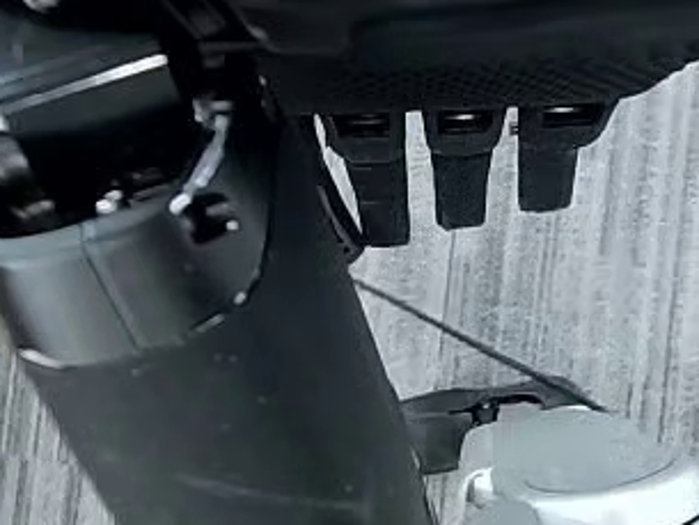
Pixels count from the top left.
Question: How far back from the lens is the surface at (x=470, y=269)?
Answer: Approx. 0.584 meters

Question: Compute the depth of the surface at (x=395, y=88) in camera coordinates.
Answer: Approx. 0.067 meters

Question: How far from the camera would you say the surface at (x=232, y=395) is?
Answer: Approx. 0.064 meters

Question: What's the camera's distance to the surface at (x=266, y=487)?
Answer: Approx. 0.069 meters

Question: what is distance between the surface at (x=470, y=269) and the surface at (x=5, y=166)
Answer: Approx. 0.537 meters

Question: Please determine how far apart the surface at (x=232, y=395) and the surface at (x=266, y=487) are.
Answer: Approx. 0.012 meters

